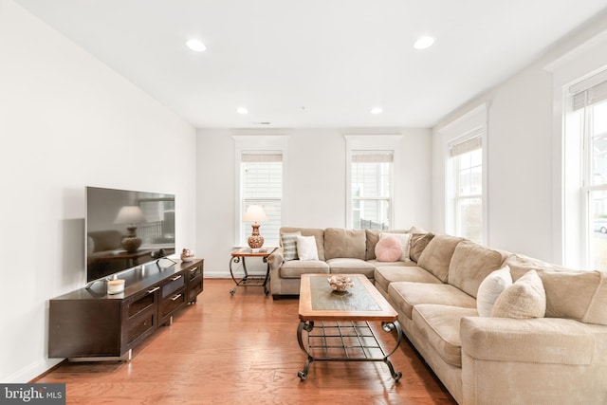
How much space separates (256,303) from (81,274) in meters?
1.92

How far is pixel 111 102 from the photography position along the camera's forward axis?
9.04 ft

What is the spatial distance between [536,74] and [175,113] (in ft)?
14.2

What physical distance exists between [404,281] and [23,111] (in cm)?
362

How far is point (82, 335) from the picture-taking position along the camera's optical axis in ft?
6.84

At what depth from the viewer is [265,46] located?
2.30 meters

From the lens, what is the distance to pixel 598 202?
84.7 inches

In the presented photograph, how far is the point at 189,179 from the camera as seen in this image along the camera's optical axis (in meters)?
4.57

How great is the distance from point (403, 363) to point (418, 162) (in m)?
3.50

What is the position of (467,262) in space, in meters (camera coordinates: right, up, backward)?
(1.61, -0.59, -2.69)

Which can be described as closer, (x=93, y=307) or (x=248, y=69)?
(x=93, y=307)

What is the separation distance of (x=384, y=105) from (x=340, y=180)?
4.91 ft

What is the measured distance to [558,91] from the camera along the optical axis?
232cm

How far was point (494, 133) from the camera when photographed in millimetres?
3148

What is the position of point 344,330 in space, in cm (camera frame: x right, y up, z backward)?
(42, -129, -277)

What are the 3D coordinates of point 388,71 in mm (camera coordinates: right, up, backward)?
(852, 1314, -2748)

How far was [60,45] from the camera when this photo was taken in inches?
85.4

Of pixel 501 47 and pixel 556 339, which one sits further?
pixel 501 47

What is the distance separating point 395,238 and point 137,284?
10.9 ft

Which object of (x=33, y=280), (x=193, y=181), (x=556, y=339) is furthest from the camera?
(x=193, y=181)

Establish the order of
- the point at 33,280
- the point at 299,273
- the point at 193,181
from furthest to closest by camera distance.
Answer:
the point at 193,181 → the point at 299,273 → the point at 33,280

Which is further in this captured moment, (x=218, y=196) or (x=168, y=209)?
(x=218, y=196)

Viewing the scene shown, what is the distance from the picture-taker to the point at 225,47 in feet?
7.64
